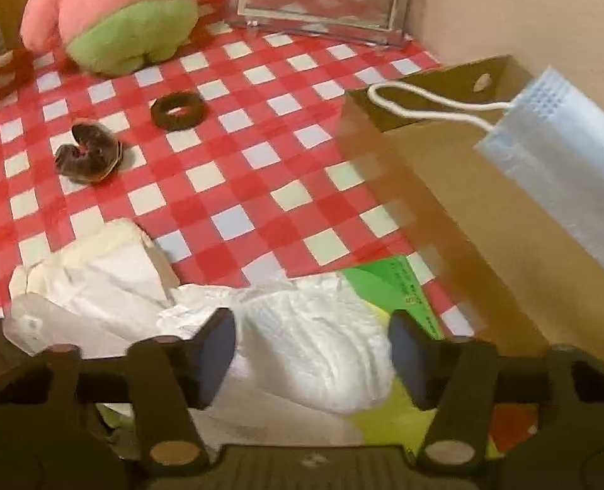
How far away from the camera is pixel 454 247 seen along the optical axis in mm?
315

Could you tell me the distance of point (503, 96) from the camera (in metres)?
0.470

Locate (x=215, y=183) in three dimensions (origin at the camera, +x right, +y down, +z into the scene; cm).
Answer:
(-7.4, -5.2, 39.6)

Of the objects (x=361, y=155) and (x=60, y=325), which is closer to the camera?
(x=60, y=325)

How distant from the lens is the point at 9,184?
38.0cm

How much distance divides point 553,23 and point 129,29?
423 millimetres

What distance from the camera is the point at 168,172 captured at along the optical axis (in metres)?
0.400

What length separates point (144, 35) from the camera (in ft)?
1.412

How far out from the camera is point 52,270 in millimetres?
320

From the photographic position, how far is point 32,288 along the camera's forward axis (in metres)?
0.320

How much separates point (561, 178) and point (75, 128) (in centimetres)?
37.9

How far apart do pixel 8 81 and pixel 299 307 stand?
512 mm

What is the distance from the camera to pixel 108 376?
87mm

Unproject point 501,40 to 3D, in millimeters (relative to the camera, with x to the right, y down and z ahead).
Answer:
(217, -219, 445)

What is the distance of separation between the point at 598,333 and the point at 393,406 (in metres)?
0.232

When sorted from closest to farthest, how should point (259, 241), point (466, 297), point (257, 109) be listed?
point (466, 297)
point (259, 241)
point (257, 109)

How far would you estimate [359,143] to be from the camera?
38.4 centimetres

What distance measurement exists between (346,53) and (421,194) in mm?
269

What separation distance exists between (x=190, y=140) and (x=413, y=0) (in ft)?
1.137

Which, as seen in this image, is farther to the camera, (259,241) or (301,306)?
(259,241)

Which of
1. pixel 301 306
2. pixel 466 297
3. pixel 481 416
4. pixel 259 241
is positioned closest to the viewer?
pixel 481 416

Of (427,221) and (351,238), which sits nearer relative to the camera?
(427,221)

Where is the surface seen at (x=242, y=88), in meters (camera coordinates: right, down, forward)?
(-0.062, -0.162, 0.468)
